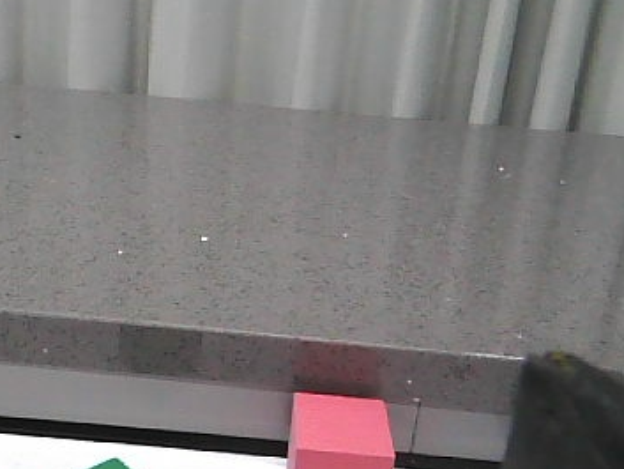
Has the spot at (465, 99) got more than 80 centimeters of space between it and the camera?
Yes

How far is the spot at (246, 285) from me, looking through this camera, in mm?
640

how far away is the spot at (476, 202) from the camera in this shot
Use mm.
871

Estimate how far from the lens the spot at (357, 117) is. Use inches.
45.2

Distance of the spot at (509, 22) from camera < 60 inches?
Yes

